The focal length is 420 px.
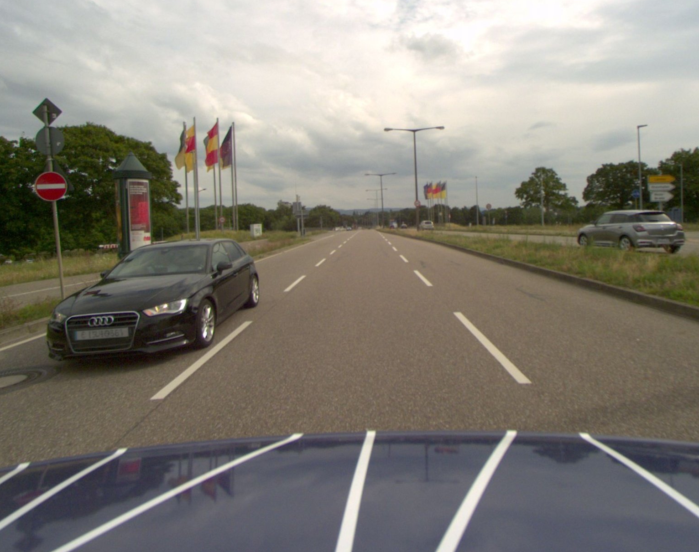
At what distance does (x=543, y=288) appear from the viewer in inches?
393

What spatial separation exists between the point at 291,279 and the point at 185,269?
17.4ft

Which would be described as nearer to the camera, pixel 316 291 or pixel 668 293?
pixel 668 293

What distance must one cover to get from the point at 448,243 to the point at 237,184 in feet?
179

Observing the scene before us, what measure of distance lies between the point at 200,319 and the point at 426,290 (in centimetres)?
609

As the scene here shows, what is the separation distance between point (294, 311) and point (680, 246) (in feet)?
35.9

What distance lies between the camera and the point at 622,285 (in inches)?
328

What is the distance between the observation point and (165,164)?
41.9 m

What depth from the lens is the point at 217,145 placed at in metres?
67.1

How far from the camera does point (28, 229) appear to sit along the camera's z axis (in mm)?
43434

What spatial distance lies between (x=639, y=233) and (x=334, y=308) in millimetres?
10391

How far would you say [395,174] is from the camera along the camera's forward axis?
7175 cm

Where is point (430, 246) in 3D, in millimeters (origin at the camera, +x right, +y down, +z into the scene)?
(5182, -1897, 25876)

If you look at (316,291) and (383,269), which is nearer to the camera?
(316,291)

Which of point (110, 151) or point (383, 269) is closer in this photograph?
point (383, 269)

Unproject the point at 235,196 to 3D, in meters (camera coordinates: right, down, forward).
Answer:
(-20.14, -14.36, 74.08)

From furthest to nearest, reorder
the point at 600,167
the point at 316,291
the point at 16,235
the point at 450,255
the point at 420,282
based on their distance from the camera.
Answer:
the point at 600,167 → the point at 16,235 → the point at 450,255 → the point at 420,282 → the point at 316,291

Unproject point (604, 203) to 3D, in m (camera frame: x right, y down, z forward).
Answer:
(41.03, -11.56, 63.53)

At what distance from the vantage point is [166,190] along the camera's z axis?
149 feet

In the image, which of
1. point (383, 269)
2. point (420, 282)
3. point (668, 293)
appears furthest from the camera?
point (383, 269)

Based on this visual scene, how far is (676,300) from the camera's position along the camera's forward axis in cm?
694

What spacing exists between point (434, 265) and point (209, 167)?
68.1 metres

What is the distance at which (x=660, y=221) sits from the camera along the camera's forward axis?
11.8m
